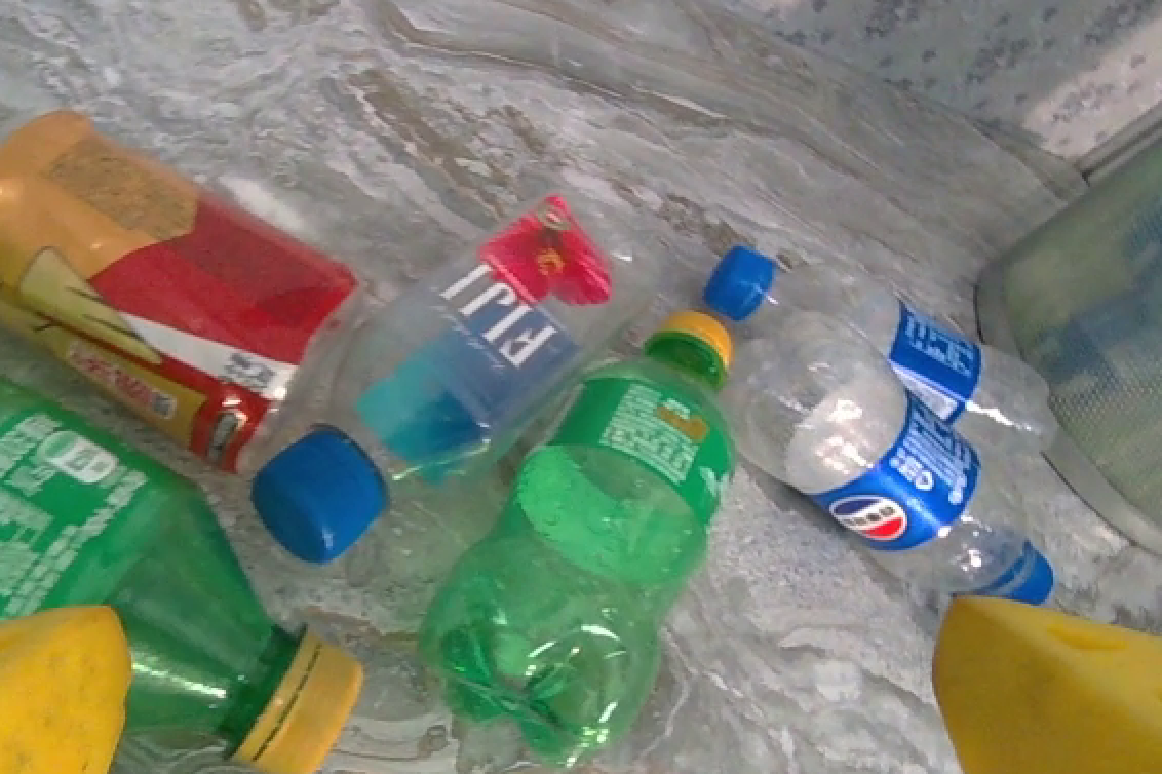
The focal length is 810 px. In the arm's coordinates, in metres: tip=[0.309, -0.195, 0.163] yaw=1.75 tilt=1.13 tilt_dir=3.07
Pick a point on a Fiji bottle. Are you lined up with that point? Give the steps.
Fiji bottle: at (444, 376)
Spot straight below the gripper: (293, 768)
Gap right in the picture ~ 0.021 m
Gap up in the picture ~ 0.096 m
Picture right, in the arm's axes = (cos(yaw), sin(yaw)) = (cos(1.75), sin(1.75)) = (-0.178, 0.984)
Picture up, in the arm's axes = (-sin(yaw), cos(yaw)) = (-0.984, -0.178)
Move = gap right * picture right + gap up * picture up = 0.021 * (-0.178, 0.984) + 0.096 * (-0.984, -0.178) = (-0.098, 0.004) m
Goal = tip + move = (0.309, -0.195) + (-0.098, 0.004) = (0.211, -0.191) m
Distance to move = sqrt((-0.098)**2 + 0.004**2) = 0.098 m
Lined up (within 0.02 m)? 0.098 >= 0.02, so no
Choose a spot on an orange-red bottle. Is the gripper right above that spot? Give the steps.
Orange-red bottle: at (136, 294)
Spot straight below the gripper: (293, 768)
Gap right in the picture ~ -0.058 m
Gap up in the picture ~ 0.096 m
Picture right, in the arm's axes = (cos(yaw), sin(yaw)) = (cos(1.75), sin(1.75)) = (-0.178, 0.984)
Picture up, in the arm's axes = (-sin(yaw), cos(yaw)) = (-0.984, -0.178)
Move = gap right * picture right + gap up * picture up = -0.058 * (-0.178, 0.984) + 0.096 * (-0.984, -0.178) = (-0.084, -0.074) m
Goal = tip + move = (0.309, -0.195) + (-0.084, -0.074) = (0.225, -0.269) m
Distance to move = sqrt((-0.084)**2 + (-0.074)**2) = 0.112 m
Lined up (within 0.02 m)? 0.112 >= 0.02, so no
